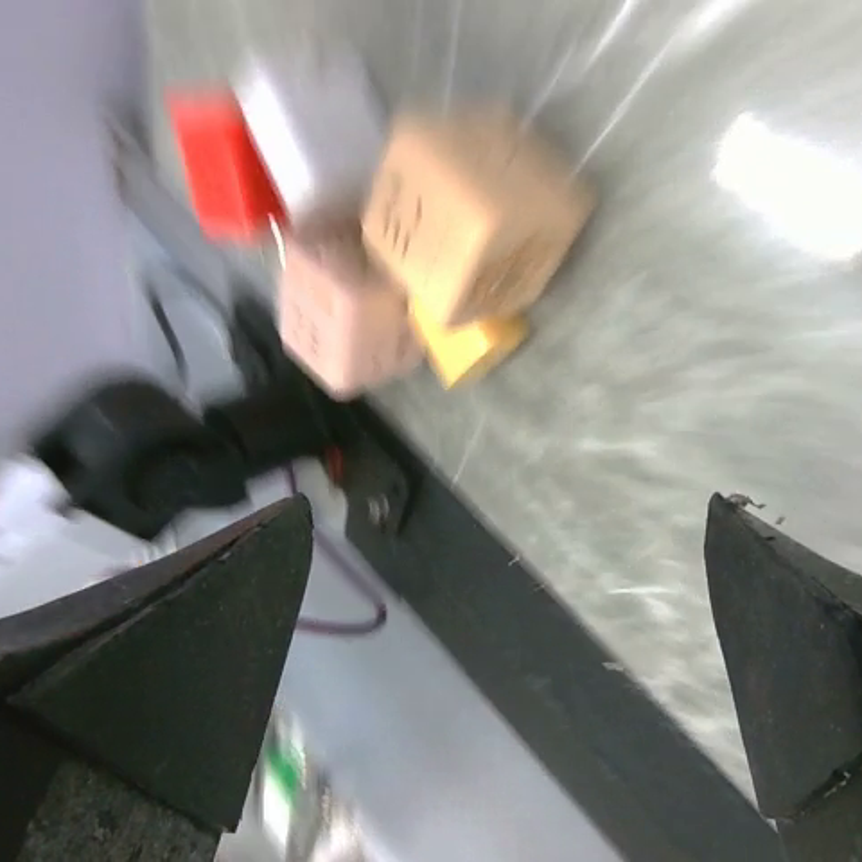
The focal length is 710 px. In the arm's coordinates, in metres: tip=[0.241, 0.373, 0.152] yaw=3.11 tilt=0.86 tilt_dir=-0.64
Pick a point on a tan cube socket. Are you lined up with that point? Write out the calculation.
Tan cube socket: at (476, 211)
Spot straight below the gripper: (784, 366)
Offset right in the image: about -0.088 m
Offset up in the image: about 0.047 m
Image right, in the arm's axes = (cos(yaw), sin(yaw)) = (cos(3.11), sin(3.11)) = (-1.000, 0.032)
Image up, in the arm's axes = (-sin(yaw), cos(yaw)) = (-0.032, -1.000)
Move = offset right * image right + offset up * image up = -0.088 * (-1.000, 0.032) + 0.047 * (-0.032, -1.000) = (0.086, -0.050) m
Goal = tip + move = (0.241, 0.373) + (0.086, -0.050) = (0.327, 0.323) m
Distance to move = sqrt(0.086^2 + (-0.050)^2) = 0.099 m
Lined up (within 0.02 m)? 0.099 >= 0.02, so no
